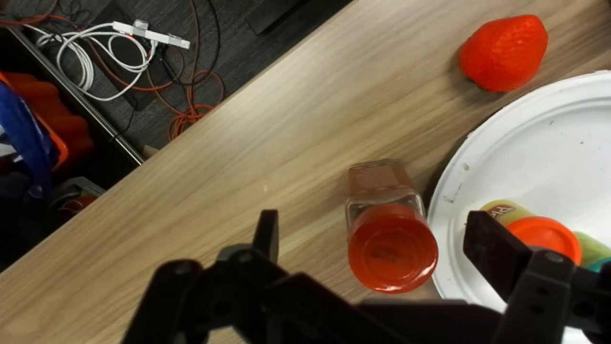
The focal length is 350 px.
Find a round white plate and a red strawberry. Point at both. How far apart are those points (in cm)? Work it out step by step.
Round white plate: pixel (531, 160), depth ~ 25.2 cm
Red strawberry: pixel (503, 49), depth ~ 19.8 cm
Difference across the image ~ 7.9 cm
Depth difference = 25.2 - 19.8 = 5.4 cm
Total distance = sqrt(difference across the image**2 + depth difference**2) = sqrt(7.9**2 + 5.4**2) = 9.6 cm
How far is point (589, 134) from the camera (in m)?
0.242
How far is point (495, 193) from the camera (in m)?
0.262
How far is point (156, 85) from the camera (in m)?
1.369
